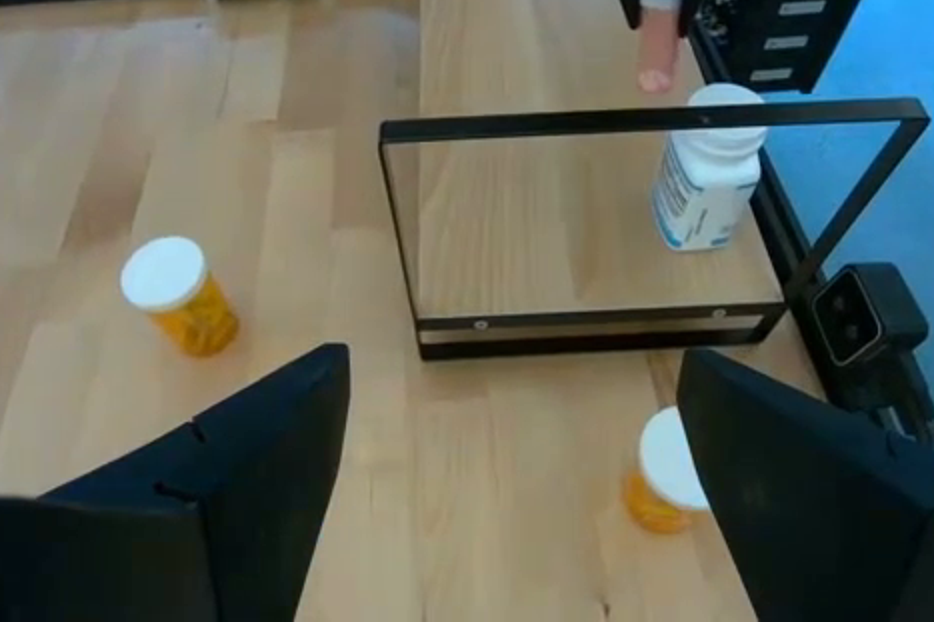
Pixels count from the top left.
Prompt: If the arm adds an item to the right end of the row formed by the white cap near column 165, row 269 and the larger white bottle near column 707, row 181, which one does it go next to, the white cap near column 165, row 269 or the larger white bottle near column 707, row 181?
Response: the larger white bottle

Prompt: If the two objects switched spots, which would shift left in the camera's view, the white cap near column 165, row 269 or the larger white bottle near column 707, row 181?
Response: the larger white bottle

